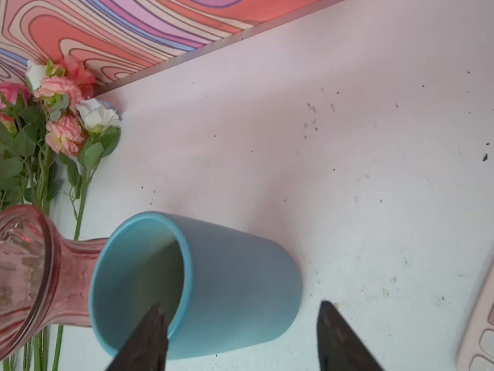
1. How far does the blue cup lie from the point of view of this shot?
6.8 inches.
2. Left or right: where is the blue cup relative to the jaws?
Left.
